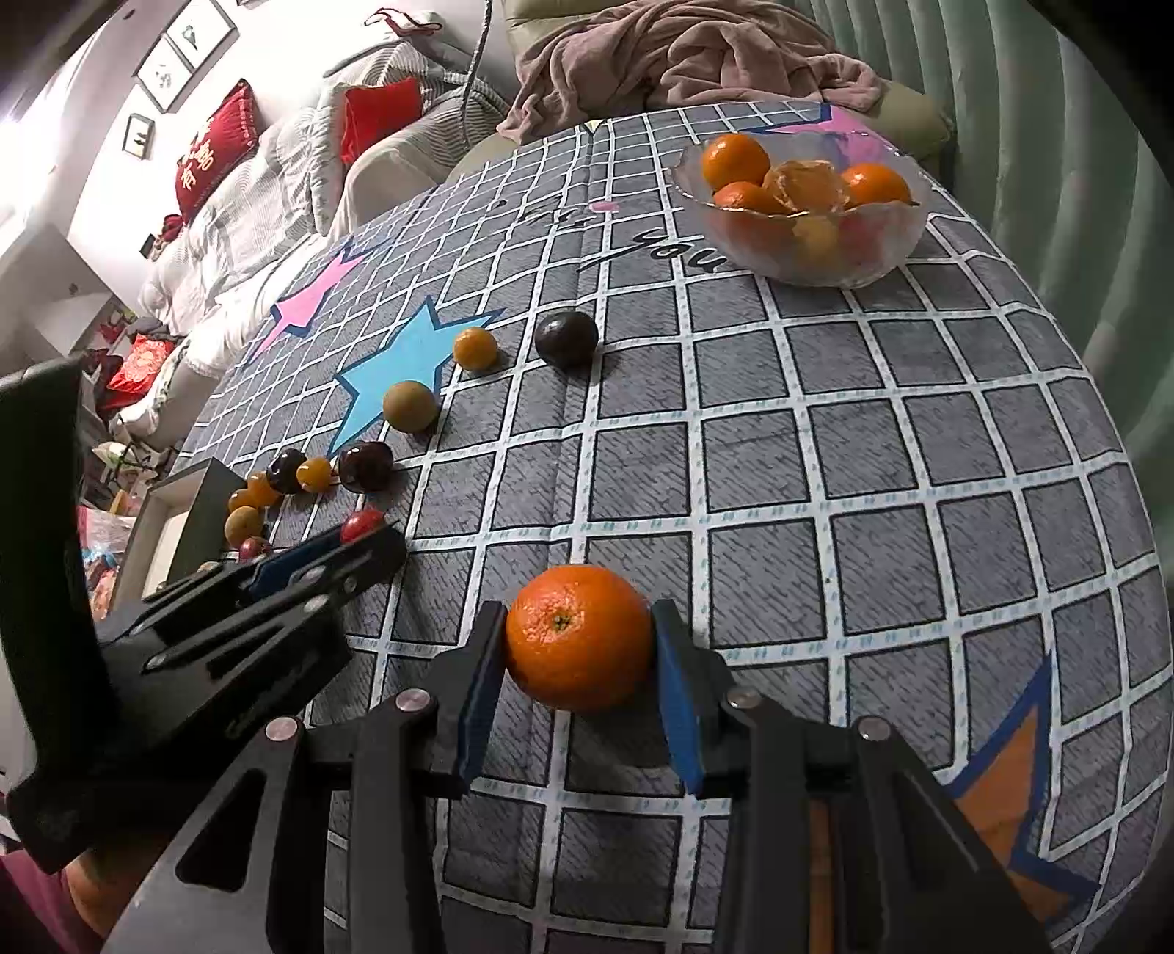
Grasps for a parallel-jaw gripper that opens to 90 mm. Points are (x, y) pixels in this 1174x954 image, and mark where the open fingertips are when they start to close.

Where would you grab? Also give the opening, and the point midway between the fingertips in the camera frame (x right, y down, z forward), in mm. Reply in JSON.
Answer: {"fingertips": [[514, 359], [635, 341]], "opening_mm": 58, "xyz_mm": [-2, -67, 191]}

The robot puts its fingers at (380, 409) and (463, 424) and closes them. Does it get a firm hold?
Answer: Yes

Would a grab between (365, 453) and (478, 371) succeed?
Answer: No

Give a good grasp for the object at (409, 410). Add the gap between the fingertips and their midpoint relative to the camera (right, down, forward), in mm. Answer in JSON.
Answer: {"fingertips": [[379, 432], [460, 401]], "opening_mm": 50, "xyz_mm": [-77, -41, 207]}

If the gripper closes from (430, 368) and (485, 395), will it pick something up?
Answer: No

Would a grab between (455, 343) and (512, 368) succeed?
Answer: Yes

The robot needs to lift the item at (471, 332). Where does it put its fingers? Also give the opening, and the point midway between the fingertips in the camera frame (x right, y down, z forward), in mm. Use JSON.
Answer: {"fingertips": [[434, 373], [528, 330]], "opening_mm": 55, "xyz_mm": [-49, -76, 216]}

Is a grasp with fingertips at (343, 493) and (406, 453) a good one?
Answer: Yes

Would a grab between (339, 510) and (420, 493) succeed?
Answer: No

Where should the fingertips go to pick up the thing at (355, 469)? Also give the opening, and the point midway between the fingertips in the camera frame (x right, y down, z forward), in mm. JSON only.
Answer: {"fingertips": [[334, 472], [422, 475]], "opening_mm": 68, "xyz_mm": [-97, -14, 201]}

